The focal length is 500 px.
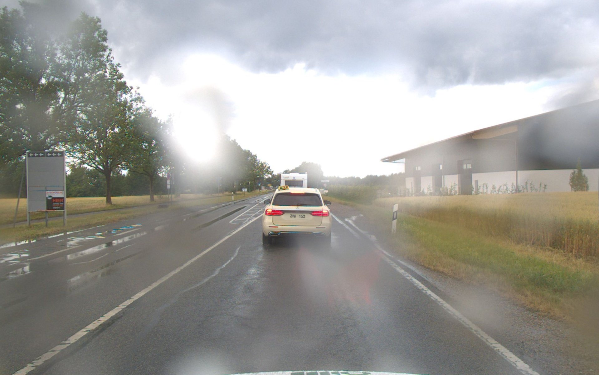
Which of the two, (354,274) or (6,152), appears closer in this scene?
(354,274)

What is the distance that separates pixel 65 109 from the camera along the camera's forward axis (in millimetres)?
35841

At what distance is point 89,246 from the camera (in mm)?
14066

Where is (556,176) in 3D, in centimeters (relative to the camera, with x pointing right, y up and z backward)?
(2714, 87, -5426)

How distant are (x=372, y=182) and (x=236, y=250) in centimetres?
4101

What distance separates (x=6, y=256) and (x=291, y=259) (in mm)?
7696

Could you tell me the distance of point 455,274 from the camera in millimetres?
8536

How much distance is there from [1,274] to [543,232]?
45.1 ft

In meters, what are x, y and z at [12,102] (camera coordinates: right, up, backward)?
(-17.40, 4.65, -30.03)

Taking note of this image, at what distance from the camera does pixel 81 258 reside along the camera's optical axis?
1152cm

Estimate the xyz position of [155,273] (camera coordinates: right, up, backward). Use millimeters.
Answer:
(-2631, -1501, -8912)

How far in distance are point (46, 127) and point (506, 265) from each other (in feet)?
99.9

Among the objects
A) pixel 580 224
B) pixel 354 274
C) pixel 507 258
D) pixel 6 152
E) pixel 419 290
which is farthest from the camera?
pixel 6 152

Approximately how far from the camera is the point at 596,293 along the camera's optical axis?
6.85 m

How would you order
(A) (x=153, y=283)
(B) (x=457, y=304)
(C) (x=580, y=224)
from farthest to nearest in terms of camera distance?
(C) (x=580, y=224) → (A) (x=153, y=283) → (B) (x=457, y=304)

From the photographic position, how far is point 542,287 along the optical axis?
23.8ft

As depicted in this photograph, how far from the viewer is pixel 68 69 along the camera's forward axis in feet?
108

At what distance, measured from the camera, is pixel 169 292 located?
289 inches

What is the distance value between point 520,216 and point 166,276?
39.3ft

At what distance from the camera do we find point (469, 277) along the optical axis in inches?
320

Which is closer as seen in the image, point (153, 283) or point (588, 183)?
point (153, 283)

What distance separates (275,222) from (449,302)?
21.1 feet

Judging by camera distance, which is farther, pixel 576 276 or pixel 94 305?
pixel 576 276
